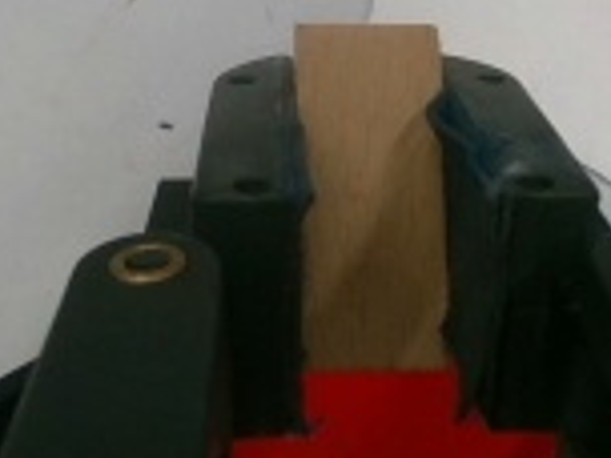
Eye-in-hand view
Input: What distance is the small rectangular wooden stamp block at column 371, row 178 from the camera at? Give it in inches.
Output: 3.9 in
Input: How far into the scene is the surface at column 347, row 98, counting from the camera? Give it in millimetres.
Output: 99 mm
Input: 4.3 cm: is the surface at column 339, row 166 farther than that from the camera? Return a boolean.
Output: True
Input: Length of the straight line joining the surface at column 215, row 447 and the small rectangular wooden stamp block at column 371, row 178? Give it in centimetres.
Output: 4.5 cm
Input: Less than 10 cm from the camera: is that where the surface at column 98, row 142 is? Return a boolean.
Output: False
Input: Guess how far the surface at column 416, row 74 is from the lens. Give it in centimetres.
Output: 9.9 cm
